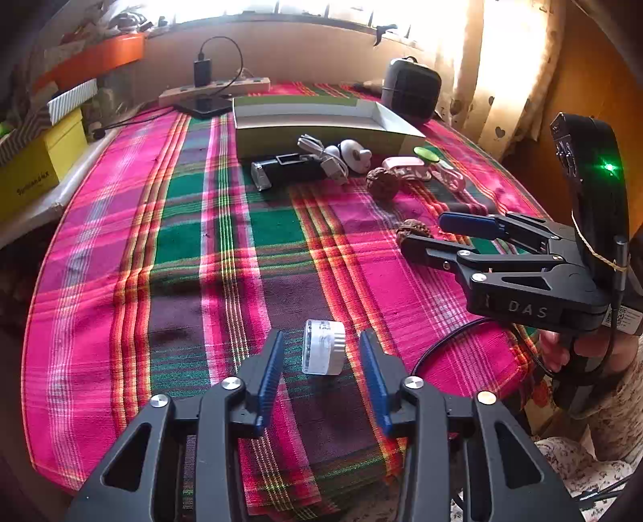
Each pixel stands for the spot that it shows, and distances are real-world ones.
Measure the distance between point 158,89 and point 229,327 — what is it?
70.8 cm

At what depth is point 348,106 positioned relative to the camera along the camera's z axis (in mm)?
344

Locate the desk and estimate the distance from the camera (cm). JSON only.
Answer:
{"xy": [189, 240], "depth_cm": 16.3}

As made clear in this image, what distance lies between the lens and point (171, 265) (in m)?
0.147

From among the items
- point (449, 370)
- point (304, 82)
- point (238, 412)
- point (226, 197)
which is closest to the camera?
point (238, 412)

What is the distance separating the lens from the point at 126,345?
109 millimetres

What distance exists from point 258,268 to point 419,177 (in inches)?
8.29

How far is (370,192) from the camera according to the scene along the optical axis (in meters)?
0.216

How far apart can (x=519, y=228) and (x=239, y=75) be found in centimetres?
59.6

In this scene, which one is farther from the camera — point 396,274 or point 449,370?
point 396,274

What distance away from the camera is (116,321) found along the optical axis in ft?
0.384

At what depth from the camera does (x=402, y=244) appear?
16.4 cm

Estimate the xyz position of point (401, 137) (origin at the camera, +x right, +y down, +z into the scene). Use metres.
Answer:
(0.100, -0.170, 0.267)

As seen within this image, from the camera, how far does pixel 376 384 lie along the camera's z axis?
3.19 inches

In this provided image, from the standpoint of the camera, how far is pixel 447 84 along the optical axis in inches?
19.00

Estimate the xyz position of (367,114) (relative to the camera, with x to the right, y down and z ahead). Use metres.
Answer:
(0.080, -0.278, 0.366)

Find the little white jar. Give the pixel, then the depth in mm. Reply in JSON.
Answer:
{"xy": [322, 347], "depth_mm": 110}

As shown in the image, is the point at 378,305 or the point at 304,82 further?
the point at 304,82

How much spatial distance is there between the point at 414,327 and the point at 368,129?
0.223 m
